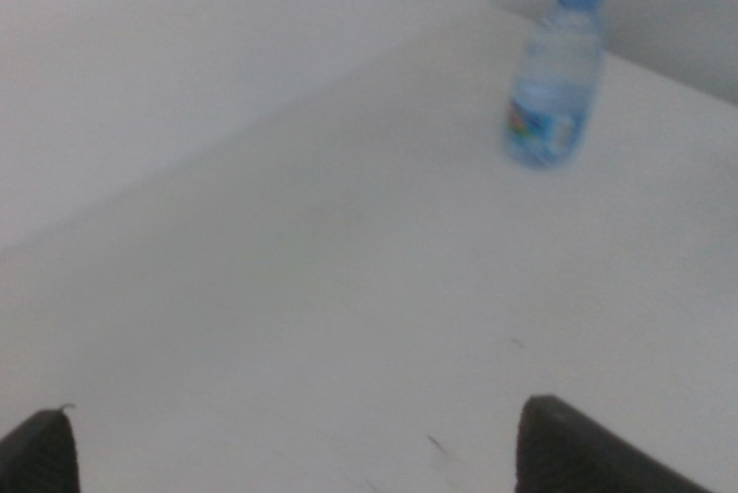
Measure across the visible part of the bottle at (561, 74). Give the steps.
Real span ≈ 6.5 cm
Endpoints: (520, 63), (597, 84)
Apparent span = sqrt((597 - 520)^2 + (84 - 63)^2) = 80 px
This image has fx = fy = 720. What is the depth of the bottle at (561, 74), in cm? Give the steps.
Depth = focal length * real span / apparent span = 720 * 6.5 / 80 = 58.5 cm
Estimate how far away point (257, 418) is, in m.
0.480
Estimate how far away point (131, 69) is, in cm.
57.6
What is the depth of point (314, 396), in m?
0.489
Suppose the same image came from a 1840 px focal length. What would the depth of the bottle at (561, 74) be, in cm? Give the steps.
Depth = focal length * real span / apparent span = 1840 * 6.5 / 80 = 149.5 cm
